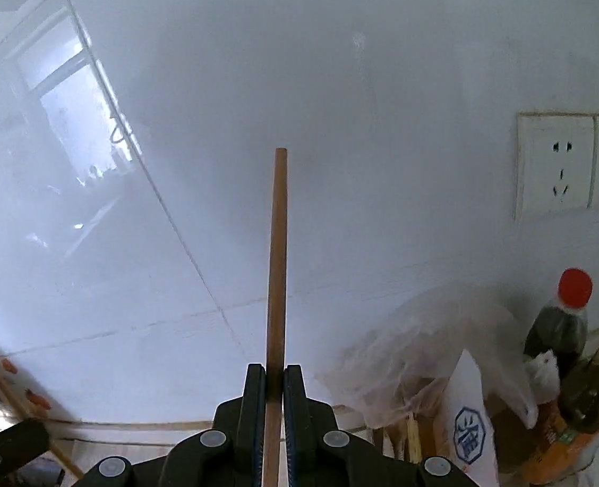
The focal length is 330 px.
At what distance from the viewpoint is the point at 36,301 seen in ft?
0.854

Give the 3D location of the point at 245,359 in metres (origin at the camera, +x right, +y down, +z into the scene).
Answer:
(-0.053, 0.112, 0.302)

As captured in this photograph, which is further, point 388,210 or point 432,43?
point 388,210

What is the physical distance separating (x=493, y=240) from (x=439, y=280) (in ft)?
0.191

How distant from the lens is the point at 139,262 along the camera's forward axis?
240 mm

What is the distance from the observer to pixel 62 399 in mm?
368

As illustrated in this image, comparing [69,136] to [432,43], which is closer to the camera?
[432,43]

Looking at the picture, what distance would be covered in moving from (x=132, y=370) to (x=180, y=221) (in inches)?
8.36

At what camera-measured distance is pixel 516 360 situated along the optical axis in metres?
0.229

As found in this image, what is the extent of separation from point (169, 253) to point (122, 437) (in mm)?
383

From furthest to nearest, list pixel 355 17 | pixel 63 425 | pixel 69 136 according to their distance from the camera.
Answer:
pixel 63 425 → pixel 69 136 → pixel 355 17

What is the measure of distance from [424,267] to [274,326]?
0.167 m

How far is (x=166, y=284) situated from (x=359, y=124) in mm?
191

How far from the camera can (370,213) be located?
0.223 meters

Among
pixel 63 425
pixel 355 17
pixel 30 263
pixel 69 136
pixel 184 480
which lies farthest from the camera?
pixel 63 425

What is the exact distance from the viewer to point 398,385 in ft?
0.829

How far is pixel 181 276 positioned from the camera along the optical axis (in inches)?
9.75

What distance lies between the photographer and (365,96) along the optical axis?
0.181 m

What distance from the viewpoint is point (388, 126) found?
0.626ft

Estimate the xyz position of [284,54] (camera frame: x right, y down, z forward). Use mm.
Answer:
(-6, -110, 167)

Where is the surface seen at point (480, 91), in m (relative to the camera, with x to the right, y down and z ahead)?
(0.119, -0.103, 0.174)

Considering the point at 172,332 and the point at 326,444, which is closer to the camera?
the point at 326,444

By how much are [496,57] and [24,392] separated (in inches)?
29.08
